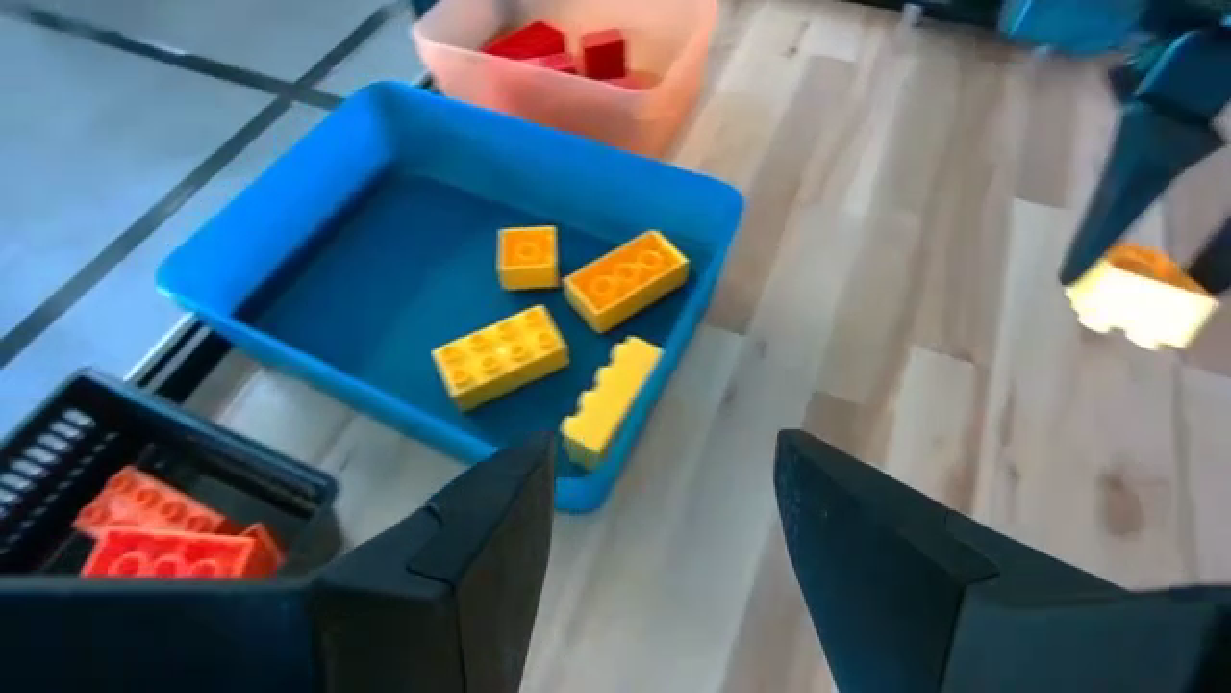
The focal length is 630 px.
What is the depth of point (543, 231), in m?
0.371
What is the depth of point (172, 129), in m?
1.807
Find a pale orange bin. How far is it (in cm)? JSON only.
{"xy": [629, 118], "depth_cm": 39.3}
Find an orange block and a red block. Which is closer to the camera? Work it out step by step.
Orange block: pixel (164, 555), depth: about 25.5 cm
Red block: pixel (535, 41), depth: about 48.4 cm
Comparison: 25.5 < 48.4
Closer: orange block
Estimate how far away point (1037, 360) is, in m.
0.340
